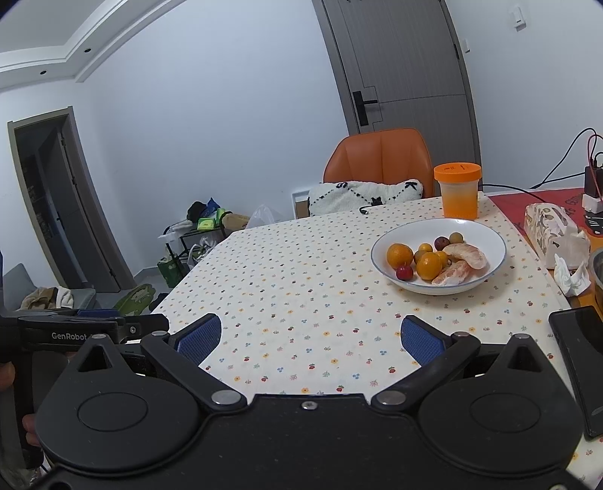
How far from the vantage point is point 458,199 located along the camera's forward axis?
504 mm

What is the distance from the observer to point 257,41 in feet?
5.107

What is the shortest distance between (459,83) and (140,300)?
124.54 inches

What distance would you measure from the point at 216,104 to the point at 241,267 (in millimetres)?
1743

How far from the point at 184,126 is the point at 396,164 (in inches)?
67.70

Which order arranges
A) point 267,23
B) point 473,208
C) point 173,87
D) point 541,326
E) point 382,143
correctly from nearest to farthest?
1. point 541,326
2. point 473,208
3. point 382,143
4. point 267,23
5. point 173,87

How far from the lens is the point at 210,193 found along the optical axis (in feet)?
7.080

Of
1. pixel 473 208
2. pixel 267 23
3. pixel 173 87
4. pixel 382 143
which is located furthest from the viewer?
pixel 173 87

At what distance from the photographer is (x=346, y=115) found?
1711mm

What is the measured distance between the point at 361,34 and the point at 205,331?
6.522ft

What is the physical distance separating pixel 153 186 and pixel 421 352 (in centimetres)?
263.5

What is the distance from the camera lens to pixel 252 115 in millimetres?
1821

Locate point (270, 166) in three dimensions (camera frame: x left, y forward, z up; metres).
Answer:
(0.285, 1.978, 0.606)

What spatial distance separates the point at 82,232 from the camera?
237.0cm

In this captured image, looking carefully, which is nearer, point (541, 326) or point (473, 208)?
point (541, 326)

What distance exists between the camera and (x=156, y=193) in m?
2.246

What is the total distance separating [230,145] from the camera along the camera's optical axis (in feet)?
6.402

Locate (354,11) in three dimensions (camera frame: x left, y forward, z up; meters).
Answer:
(-0.295, 1.349, 1.570)

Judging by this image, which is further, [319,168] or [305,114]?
[319,168]

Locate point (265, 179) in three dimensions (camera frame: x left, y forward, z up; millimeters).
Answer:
(324, 2031, 517)

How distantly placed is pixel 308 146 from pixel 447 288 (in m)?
1.748

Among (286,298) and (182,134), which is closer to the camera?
(286,298)

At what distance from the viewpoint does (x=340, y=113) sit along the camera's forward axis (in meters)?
1.726
